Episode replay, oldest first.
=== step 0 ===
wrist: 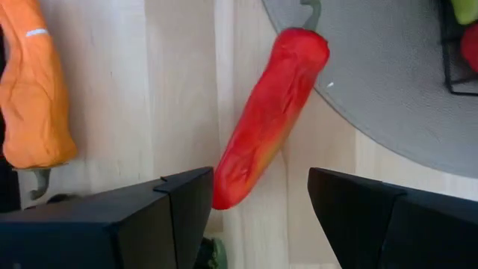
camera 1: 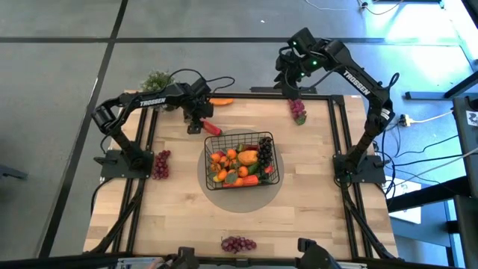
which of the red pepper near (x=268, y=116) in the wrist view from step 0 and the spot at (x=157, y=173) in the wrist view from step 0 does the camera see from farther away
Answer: spot at (x=157, y=173) in the wrist view from step 0
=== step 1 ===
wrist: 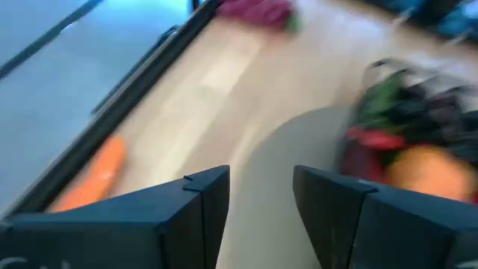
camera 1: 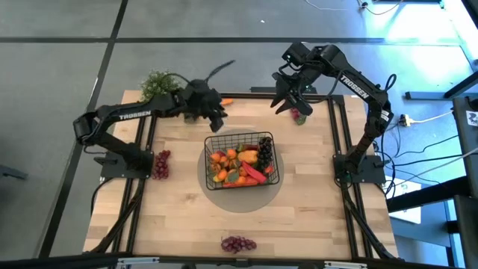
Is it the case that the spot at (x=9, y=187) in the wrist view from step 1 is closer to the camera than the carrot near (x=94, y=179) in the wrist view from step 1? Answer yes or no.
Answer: No
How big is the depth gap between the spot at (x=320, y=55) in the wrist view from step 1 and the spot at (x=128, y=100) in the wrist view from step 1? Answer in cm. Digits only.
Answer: 10.0
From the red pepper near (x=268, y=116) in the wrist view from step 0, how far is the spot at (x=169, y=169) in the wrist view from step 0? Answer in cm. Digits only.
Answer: 8.2
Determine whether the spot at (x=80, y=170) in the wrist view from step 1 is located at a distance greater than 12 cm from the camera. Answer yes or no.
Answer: Yes
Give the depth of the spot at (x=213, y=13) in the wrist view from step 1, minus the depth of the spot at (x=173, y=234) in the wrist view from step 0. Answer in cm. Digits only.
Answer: 36.0
